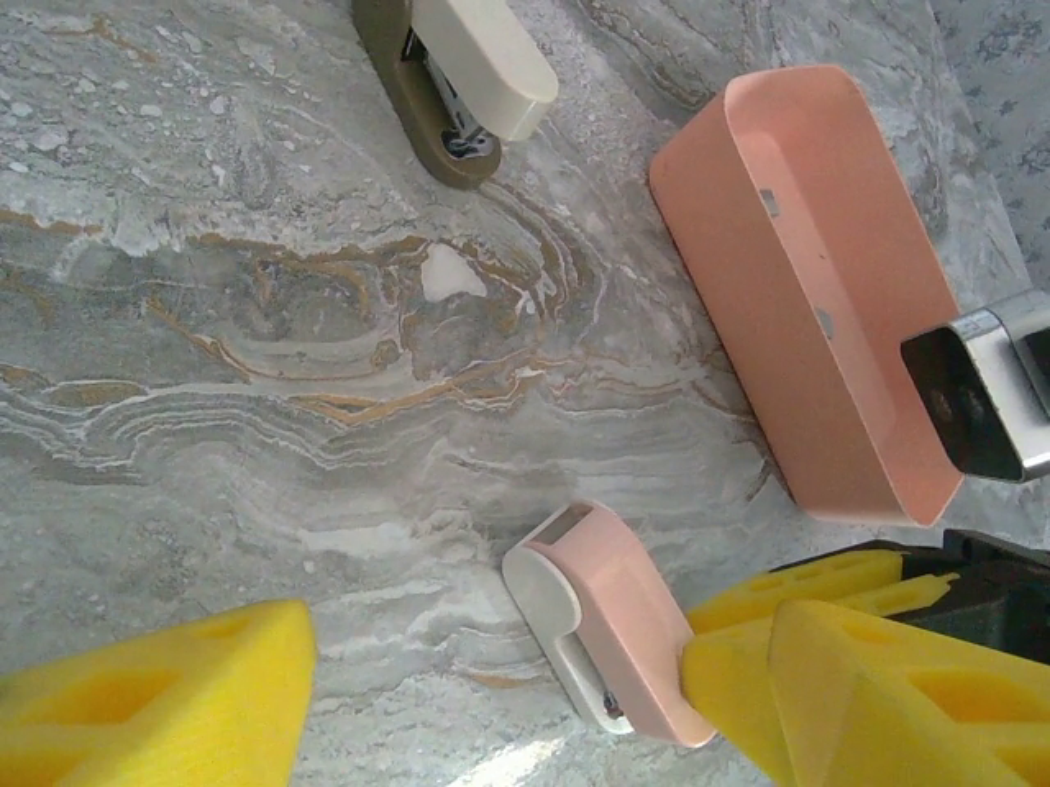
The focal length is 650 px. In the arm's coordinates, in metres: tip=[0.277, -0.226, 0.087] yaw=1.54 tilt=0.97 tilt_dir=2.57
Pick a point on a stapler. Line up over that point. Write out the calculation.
Stapler: pixel (604, 640)
Spot straight below the gripper: (354, 630)
Error right in the picture ≈ 0.053 m
Error up in the picture ≈ -0.002 m
Picture right, in the arm's axes = (cos(yaw), sin(yaw)) = (cos(1.54), sin(1.54)) = (0.031, 1.000)
Picture up, in the arm's axes = (-sin(yaw), cos(yaw)) = (-1.000, 0.031)
Move = error right × picture right + error up × picture up = 0.053 × (0.031, 1.000) + (-0.002) × (-1.000, 0.031) = (0.004, 0.053) m
New position = tip + move = (0.277, -0.226) + (0.004, 0.053) = (0.281, -0.173) m
Distance to move = √(0.004² + 0.053²) = 0.053 m
Lined up already (within 0.02 m)? 0.053 ≥ 0.02, so no
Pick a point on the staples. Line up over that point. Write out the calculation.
Staples: pixel (460, 82)
Spot straight below the gripper: (354, 630)
Error right in the picture ≈ 0.004 m
Error up in the picture ≈ 0.138 m
Picture right, in the arm's axes = (cos(yaw), sin(yaw)) = (cos(1.54), sin(1.54)) = (0.031, 1.000)
Picture up, in the arm's axes = (-sin(yaw), cos(yaw)) = (-1.000, 0.031)
Move = error right × picture right + error up × picture up = 0.004 × (0.031, 1.000) + 0.138 × (-1.000, 0.031) = (-0.138, 0.008) m
New position = tip + move = (0.277, -0.226) + (-0.138, 0.008) = (0.139, -0.218) m
Distance to move = √((-0.138)² + 0.008²) = 0.138 m
Lined up already (within 0.02 m)? 0.138 ≥ 0.02, so no
